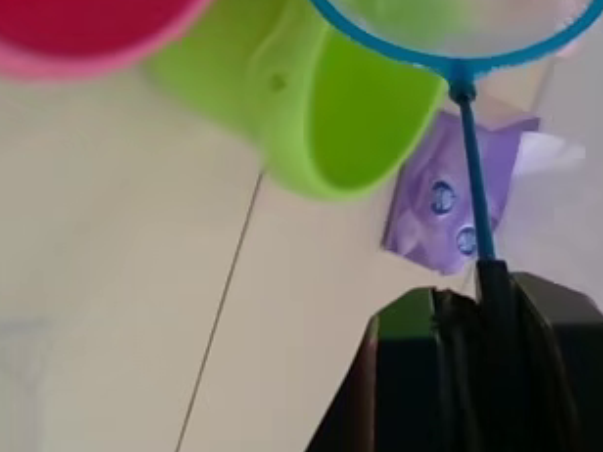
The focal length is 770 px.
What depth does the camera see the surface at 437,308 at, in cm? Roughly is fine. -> 8 centimetres
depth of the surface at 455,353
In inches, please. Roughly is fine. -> 3 inches
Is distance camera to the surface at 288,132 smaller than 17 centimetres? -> no
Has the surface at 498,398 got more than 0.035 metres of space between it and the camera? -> yes
